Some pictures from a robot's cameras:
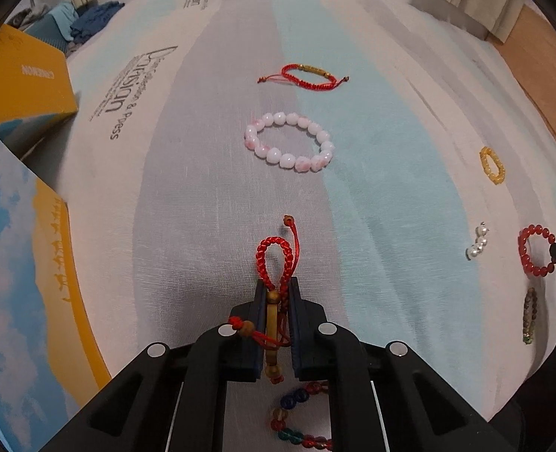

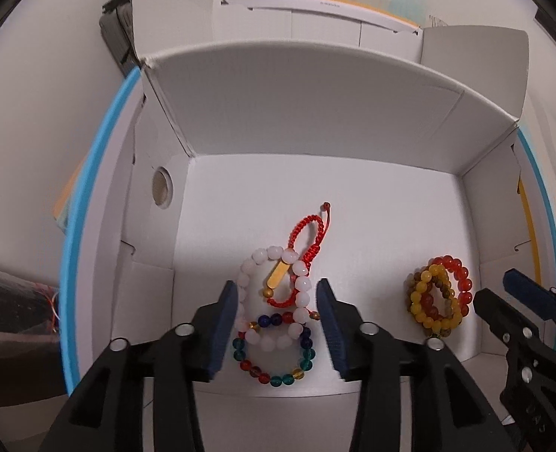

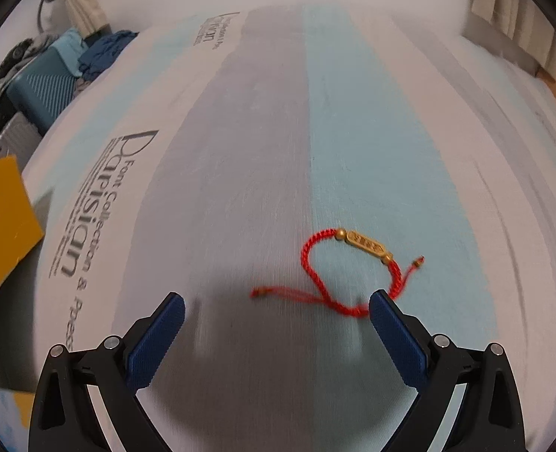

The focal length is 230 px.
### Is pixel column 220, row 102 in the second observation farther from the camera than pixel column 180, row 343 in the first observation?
yes

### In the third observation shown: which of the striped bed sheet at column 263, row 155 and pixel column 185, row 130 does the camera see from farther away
pixel column 185, row 130

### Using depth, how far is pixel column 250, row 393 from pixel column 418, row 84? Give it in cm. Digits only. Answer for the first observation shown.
44.4

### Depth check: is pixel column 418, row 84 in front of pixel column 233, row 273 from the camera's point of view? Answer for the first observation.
no

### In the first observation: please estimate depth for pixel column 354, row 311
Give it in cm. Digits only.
13.8

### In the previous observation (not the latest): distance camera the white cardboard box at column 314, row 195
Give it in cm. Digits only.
20.3

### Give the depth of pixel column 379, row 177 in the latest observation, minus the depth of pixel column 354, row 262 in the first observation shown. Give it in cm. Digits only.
2.5

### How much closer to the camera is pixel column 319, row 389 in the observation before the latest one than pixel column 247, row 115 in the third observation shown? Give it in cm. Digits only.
7.5

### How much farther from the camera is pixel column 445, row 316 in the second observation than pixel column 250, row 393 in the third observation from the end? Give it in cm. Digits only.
4.3

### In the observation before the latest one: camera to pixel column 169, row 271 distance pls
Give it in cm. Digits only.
17.2

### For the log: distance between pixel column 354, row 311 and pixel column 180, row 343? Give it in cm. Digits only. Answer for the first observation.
11.5

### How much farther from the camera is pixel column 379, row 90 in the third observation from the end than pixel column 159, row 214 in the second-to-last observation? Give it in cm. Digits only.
8.3

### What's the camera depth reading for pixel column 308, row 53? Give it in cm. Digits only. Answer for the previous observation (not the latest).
11.1

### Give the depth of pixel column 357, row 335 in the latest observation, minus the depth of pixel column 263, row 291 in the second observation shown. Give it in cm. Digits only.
-5.0

